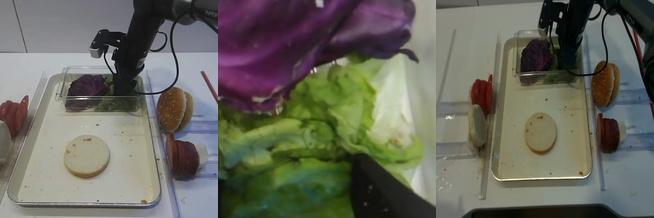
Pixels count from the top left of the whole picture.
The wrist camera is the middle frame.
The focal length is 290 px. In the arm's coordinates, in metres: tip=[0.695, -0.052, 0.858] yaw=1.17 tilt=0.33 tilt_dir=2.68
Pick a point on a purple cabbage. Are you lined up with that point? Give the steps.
Purple cabbage: at (261, 20)
Where the gripper would land: (285, 175)
Gap right in the image ≈ -0.008 m
Gap up in the image ≈ 0.058 m
Image right, in the arm's axes = (cos(yaw), sin(yaw)) = (cos(1.17), sin(1.17)) = (0.390, 0.921)
Image up, in the arm's axes = (-sin(yaw), cos(yaw)) = (-0.921, 0.390)
Move = gap right × image right + gap up × image up = -0.008 × (0.390, 0.921) + 0.058 × (-0.921, 0.390) = (-0.057, 0.015) m
Target = tip + move = (0.695, -0.052) + (-0.057, 0.015) = (0.638, -0.037) m
Length of the move = √((-0.057)² + 0.015²) = 0.059 m
Lined up (within 0.02 m)? 0.059 ≥ 0.02, so no
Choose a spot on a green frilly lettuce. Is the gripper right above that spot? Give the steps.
Green frilly lettuce: at (332, 110)
Where the gripper would land: (285, 175)
Gap right in the image ≈ 0.018 m
Gap up in the image ≈ 0.027 m
Image right, in the arm's axes = (cos(yaw), sin(yaw)) = (cos(1.17), sin(1.17)) = (0.390, 0.921)
Image up, in the arm's axes = (-sin(yaw), cos(yaw)) = (-0.921, 0.390)
Move = gap right × image right + gap up × image up = 0.018 × (0.390, 0.921) + 0.027 × (-0.921, 0.390) = (-0.018, 0.027) m
Target = tip + move = (0.695, -0.052) + (-0.018, 0.027) = (0.677, -0.025) m
Length of the move = √((-0.018)² + 0.027²) = 0.032 m
Lined up (within 0.02 m)? 0.032 ≥ 0.02, so no
